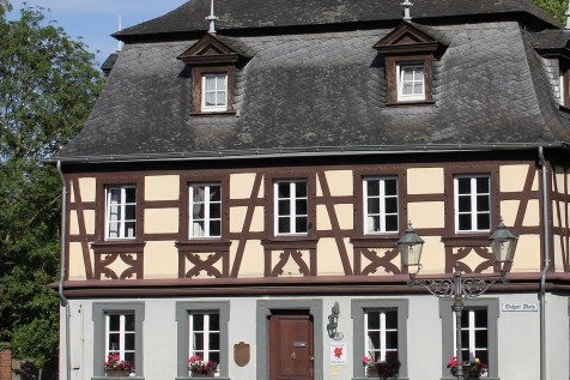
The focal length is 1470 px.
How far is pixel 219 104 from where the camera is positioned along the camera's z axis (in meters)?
30.9

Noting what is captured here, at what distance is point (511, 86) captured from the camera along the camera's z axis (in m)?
28.8

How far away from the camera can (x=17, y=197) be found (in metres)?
51.9

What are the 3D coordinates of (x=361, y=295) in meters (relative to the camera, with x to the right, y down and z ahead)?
(1.48, 2.06, 28.77)

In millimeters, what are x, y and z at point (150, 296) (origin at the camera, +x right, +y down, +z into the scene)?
(-2715, 2153, 30071)

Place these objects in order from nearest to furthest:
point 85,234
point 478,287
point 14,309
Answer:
point 478,287 → point 85,234 → point 14,309

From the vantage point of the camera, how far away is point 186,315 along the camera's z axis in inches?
1174

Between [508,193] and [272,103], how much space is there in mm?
5371

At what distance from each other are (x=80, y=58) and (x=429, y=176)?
28526 mm

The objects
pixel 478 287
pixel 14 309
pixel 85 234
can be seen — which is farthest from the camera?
pixel 14 309

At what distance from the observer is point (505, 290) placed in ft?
91.4

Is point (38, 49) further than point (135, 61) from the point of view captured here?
Yes

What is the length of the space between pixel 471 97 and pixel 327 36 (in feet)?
11.6

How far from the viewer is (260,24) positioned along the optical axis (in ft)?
102

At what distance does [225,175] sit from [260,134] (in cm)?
108

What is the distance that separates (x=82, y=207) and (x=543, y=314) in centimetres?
987

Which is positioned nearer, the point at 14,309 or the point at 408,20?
the point at 408,20

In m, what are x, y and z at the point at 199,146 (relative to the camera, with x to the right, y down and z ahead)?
(-1.73, -0.88, 30.10)

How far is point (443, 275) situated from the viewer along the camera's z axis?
28.3m

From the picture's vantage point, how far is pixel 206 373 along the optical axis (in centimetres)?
2956

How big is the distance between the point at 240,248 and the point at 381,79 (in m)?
4.45

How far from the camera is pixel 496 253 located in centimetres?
2388

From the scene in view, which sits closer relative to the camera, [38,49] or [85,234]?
[85,234]
